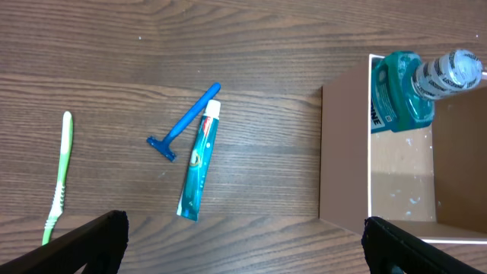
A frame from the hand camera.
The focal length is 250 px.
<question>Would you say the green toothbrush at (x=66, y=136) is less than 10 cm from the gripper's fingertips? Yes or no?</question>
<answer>No.</answer>
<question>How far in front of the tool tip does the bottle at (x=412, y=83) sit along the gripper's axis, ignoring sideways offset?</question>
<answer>That'd be 14.1 cm.</answer>
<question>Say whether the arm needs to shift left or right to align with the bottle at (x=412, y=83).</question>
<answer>Right, that's it.</answer>
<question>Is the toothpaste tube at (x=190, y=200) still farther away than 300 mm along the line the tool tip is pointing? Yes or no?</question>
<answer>No.</answer>
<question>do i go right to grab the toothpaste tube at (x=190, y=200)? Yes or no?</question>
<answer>No.</answer>
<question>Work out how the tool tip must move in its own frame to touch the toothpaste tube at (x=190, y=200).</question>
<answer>It's 6.2 cm left, 11.8 cm down and 15.3 cm forward.</answer>
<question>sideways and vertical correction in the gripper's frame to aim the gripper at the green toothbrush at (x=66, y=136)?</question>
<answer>Move 20.5 cm left and 5.1 cm down.</answer>
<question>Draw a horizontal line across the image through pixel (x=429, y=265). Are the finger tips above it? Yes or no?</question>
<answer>Yes.</answer>
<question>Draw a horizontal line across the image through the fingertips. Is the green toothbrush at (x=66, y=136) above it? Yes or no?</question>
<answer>Yes.</answer>
